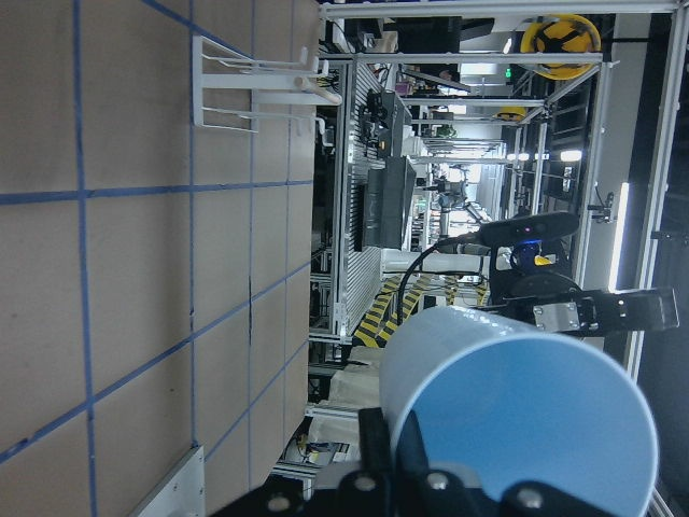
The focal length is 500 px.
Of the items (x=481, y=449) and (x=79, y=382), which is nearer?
(x=481, y=449)

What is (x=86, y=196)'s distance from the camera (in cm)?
55.4

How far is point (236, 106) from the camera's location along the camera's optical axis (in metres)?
0.915

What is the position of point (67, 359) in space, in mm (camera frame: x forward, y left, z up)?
(534, 304, -107)

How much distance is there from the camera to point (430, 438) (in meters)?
0.218

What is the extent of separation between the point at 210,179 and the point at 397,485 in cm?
78.1

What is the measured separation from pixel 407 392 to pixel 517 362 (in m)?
0.082

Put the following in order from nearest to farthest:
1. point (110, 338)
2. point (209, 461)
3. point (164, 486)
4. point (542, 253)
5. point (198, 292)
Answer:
point (542, 253) → point (110, 338) → point (164, 486) → point (198, 292) → point (209, 461)

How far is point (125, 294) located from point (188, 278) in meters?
0.162

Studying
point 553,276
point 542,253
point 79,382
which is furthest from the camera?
point 79,382

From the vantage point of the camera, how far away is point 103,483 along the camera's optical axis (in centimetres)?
60.4

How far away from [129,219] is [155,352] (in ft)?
0.639

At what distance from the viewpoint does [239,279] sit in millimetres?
982

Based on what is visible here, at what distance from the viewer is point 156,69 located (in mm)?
670

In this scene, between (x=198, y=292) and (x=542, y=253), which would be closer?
(x=542, y=253)

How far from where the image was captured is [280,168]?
116.8 cm

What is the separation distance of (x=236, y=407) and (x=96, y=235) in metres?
0.541

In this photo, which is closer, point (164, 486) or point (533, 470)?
point (533, 470)

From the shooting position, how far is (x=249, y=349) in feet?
3.453

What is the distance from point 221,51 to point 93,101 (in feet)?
1.133

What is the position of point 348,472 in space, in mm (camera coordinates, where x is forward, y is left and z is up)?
(123, 1, -52)

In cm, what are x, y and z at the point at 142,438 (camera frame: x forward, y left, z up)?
(68.3, 28.6, -24.6)

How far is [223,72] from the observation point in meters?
0.863
